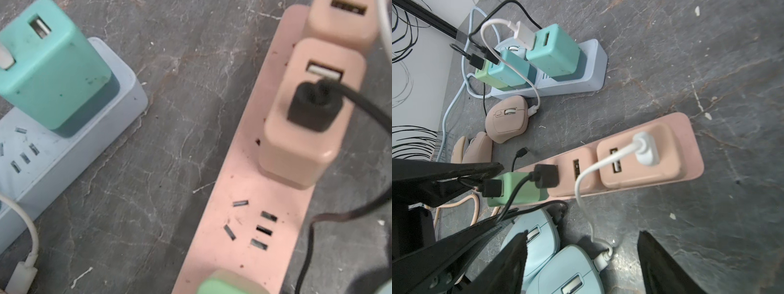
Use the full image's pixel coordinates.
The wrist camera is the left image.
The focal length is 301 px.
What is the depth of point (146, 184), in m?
0.18
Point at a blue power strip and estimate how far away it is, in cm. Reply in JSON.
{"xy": [69, 145], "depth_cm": 16.0}
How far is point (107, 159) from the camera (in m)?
0.19
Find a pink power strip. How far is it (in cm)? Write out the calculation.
Location: (250, 191)
Opposite edges: (208, 201), (297, 237)
Span in pixels = √((297 − 208)² + (237 − 201)²) = 96 px
Physical span ≈ 4.4 cm
Distance = focal length × physical span / span in pixels = 301 × 4.4 / 96 = 13.8 cm
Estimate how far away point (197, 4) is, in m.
0.20
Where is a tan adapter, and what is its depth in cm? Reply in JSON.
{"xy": [344, 5], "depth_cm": 11.0}
